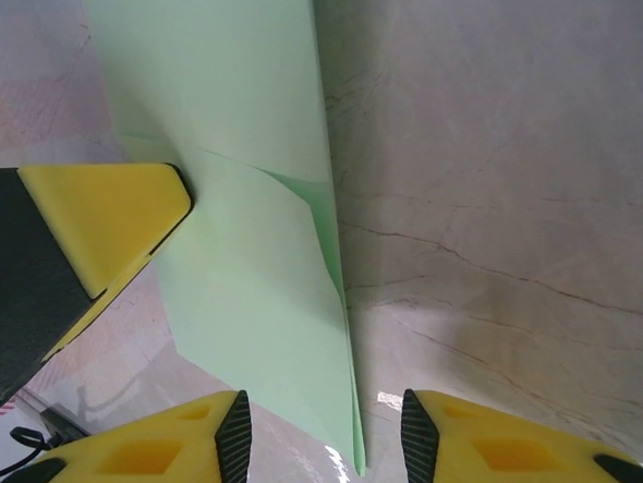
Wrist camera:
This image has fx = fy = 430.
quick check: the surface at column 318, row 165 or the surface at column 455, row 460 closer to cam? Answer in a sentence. It looks like the surface at column 455, row 460 is nearer.
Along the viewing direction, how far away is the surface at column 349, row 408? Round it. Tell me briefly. Approximately 13 centimetres.
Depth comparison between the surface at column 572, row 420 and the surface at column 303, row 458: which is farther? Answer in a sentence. It would be the surface at column 303, row 458.
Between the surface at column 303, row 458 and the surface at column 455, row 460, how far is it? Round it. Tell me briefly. approx 11 centimetres
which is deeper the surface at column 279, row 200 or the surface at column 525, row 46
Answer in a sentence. The surface at column 279, row 200 is deeper.
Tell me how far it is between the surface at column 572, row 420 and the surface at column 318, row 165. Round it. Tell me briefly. About 7 centimetres apart.
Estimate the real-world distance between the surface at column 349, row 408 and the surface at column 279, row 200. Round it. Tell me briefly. Roughly 7 centimetres.
